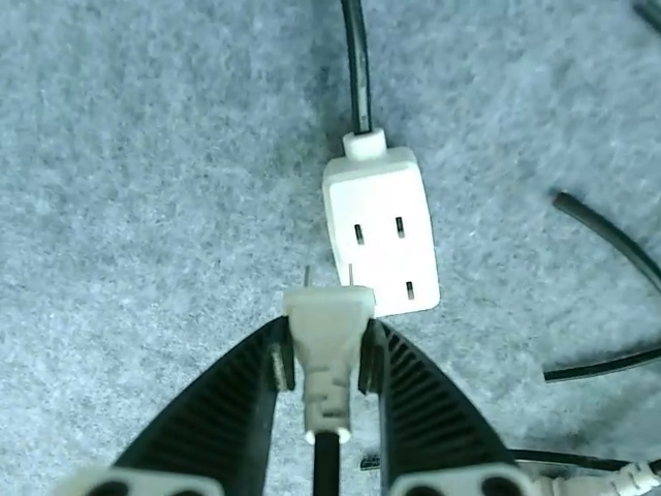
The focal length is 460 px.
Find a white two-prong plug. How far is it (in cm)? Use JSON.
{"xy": [327, 311], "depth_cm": 12.1}
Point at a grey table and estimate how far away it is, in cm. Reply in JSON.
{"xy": [123, 155], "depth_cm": 15.5}
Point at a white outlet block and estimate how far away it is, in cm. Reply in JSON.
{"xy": [381, 243], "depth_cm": 13.8}
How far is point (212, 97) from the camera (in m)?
0.14
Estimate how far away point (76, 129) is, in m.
0.15
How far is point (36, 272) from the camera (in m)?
0.18
